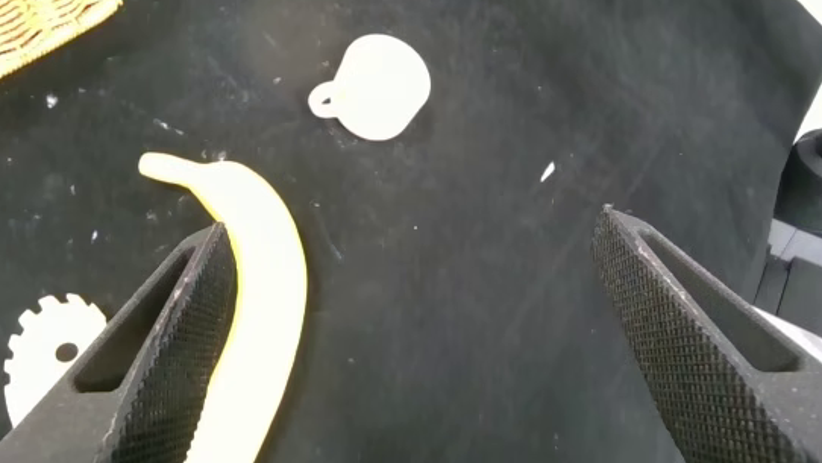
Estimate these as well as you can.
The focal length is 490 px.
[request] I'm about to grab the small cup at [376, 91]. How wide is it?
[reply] Close to 5.4 cm.
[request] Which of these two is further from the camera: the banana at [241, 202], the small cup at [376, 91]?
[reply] The small cup is deeper.
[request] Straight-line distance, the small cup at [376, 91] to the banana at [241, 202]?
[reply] My estimate is 10.5 cm.
